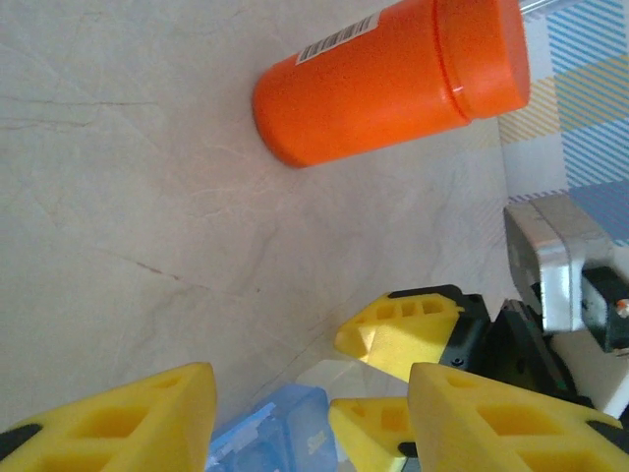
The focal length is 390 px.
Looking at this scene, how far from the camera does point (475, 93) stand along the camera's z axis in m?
0.130

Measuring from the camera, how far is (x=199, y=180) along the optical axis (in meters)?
0.156

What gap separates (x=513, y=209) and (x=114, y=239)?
14.8 centimetres

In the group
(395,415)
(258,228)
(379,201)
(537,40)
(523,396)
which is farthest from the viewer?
(537,40)

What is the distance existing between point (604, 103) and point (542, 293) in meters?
0.589

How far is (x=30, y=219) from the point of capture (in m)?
0.110

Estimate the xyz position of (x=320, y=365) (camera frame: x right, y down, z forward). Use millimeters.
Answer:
(6, 67, 203)

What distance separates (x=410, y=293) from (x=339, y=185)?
0.076m

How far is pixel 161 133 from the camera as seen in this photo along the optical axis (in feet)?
0.474

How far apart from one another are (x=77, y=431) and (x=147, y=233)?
0.274 feet

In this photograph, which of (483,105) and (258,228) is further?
(258,228)

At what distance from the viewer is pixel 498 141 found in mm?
579

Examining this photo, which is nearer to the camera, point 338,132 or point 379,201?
point 338,132

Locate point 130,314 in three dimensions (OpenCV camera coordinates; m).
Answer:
(-0.060, 0.026, 0.130)

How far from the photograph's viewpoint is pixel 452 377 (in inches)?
3.17

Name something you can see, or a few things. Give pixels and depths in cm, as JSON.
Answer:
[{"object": "white barcode label", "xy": [339, 40], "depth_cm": 15.3}, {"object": "smooth orange cylindrical bottle", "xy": [393, 80], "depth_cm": 13.9}]

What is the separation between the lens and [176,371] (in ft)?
0.276

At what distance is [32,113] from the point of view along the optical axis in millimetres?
112
